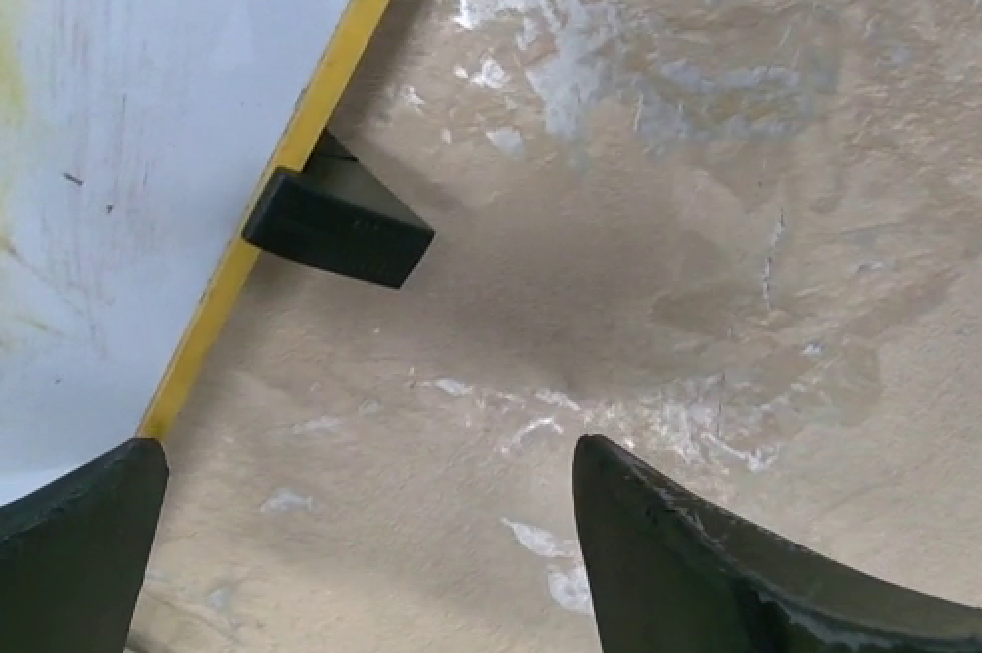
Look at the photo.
(1) Should the hand be moved left or right to match up with the yellow-rimmed board near (42, 48)? Return JSON.
Solution: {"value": "left"}
(2) What is the depth gap between the gripper fingertips and the yellow-rimmed board near (42, 48), along the approach direction only in cm? Return JSON.
Solution: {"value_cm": 1.8}
